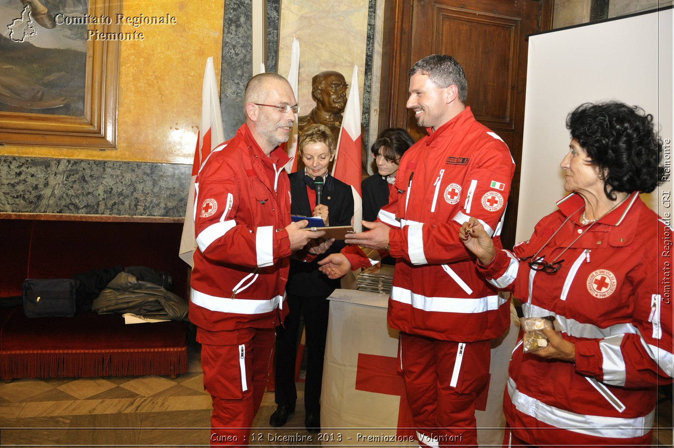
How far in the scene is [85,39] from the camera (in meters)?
3.93

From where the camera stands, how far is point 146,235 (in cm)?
431

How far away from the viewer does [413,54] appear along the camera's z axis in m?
4.53

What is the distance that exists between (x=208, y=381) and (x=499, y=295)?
131 centimetres

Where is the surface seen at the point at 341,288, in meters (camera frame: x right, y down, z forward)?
(0.02, 0.40, 2.93)

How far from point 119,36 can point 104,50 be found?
0.17 meters

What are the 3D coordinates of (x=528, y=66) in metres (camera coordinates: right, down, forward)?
(1.61, -1.32, 3.99)

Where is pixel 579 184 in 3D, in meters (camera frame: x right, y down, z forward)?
(0.77, -0.12, 1.50)

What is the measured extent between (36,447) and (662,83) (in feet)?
13.6

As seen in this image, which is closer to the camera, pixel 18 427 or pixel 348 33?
pixel 18 427

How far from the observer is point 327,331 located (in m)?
2.74

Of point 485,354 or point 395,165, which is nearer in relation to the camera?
point 485,354

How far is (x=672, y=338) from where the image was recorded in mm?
1217

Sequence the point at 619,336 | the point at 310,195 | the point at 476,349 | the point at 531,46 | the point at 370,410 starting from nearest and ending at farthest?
1. the point at 619,336
2. the point at 476,349
3. the point at 370,410
4. the point at 310,195
5. the point at 531,46

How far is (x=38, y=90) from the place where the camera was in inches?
154

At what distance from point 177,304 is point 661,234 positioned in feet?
11.3

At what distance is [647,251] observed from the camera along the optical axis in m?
1.31

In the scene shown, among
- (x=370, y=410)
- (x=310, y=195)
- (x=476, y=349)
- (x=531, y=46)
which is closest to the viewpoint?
(x=476, y=349)

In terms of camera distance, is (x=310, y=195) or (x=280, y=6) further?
(x=280, y=6)

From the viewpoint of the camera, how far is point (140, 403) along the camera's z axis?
3197 millimetres

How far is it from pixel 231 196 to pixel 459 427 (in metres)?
1.30

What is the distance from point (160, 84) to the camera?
4082mm

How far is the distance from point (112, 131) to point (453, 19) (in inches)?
131
